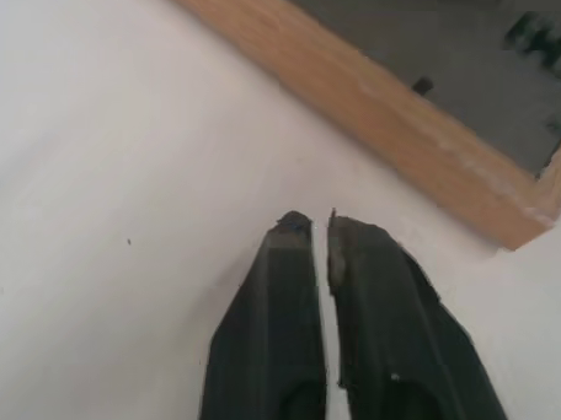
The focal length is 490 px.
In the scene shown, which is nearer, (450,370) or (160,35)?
(450,370)

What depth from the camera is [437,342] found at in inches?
2.61

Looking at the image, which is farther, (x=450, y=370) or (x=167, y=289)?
(x=167, y=289)

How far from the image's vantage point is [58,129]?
12.8 centimetres

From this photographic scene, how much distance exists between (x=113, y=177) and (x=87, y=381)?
1.95 inches

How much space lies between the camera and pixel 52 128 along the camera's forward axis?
0.127 m

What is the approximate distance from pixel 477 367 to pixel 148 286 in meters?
0.075

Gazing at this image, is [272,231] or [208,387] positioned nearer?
[208,387]

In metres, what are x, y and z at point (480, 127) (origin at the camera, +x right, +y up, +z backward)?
(0.050, 0.021, -0.120)

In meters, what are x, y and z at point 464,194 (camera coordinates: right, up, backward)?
(0.047, 0.004, -0.124)

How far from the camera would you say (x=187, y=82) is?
0.464 feet

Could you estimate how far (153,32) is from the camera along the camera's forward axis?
0.148m

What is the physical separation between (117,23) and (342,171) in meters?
0.083

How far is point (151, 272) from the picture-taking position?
0.116 meters

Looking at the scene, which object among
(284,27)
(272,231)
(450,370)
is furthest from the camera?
(284,27)

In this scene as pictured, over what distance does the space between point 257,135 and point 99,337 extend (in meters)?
0.067

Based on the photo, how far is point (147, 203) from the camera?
0.403 feet

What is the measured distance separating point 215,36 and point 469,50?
2.98 inches

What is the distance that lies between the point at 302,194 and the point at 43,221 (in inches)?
2.57

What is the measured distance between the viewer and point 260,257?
3.30 inches

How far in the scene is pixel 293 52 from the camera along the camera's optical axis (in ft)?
0.426

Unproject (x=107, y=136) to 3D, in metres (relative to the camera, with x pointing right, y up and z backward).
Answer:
(-0.046, 0.020, -0.129)

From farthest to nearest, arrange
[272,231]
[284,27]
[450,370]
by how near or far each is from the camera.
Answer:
[284,27] > [272,231] > [450,370]
